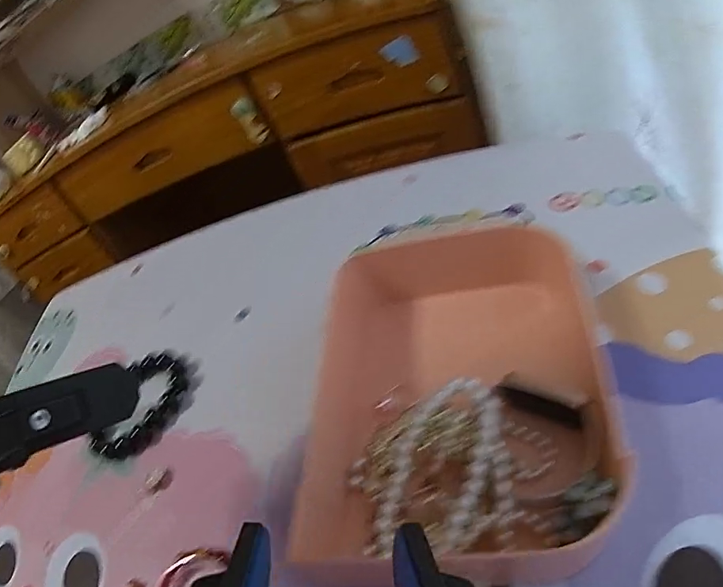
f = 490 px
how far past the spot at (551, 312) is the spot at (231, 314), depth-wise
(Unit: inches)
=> 4.0 inches
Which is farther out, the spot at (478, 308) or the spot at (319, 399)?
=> The spot at (478, 308)
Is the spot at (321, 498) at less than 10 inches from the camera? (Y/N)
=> Y
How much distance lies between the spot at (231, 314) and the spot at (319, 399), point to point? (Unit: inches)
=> 6.7 inches
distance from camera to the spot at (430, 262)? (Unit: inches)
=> 11.1 inches
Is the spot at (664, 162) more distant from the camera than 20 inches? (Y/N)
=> N
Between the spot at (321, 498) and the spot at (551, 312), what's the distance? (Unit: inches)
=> 6.4 inches
